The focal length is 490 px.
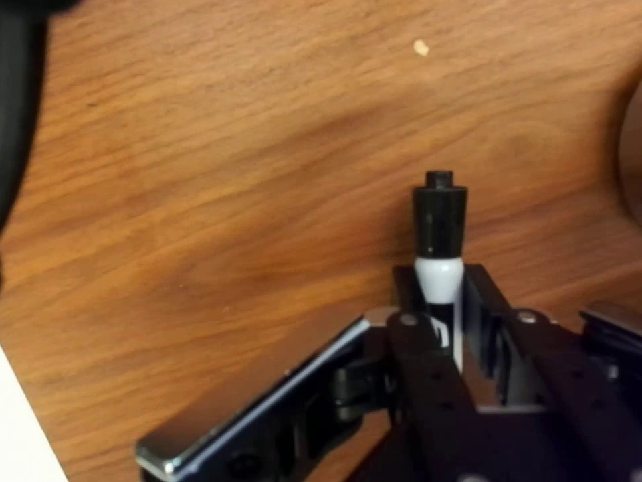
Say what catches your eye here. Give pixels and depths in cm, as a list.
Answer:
- black marker (440, 221): 15.0 cm

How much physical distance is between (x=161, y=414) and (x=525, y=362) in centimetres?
15.2

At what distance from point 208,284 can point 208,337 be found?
2.1 cm

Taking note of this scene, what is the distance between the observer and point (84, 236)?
19.0 centimetres

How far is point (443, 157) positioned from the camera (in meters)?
0.174

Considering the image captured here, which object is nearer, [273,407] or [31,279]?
[273,407]

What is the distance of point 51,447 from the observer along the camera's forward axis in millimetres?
209

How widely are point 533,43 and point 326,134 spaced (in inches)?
3.08

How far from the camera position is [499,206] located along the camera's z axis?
0.176 metres

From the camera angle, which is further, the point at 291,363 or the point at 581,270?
the point at 581,270

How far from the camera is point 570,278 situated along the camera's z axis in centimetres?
17.9

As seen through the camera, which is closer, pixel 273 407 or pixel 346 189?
pixel 273 407

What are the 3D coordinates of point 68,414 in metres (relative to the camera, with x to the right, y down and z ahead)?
(-0.101, 0.070, 0.205)

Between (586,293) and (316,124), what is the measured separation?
0.120 meters

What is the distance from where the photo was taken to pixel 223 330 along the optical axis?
0.634 ft

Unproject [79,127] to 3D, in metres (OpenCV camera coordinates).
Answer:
(-0.085, -0.040, 0.181)

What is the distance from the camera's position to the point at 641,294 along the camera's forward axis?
179mm

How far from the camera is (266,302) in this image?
190 mm
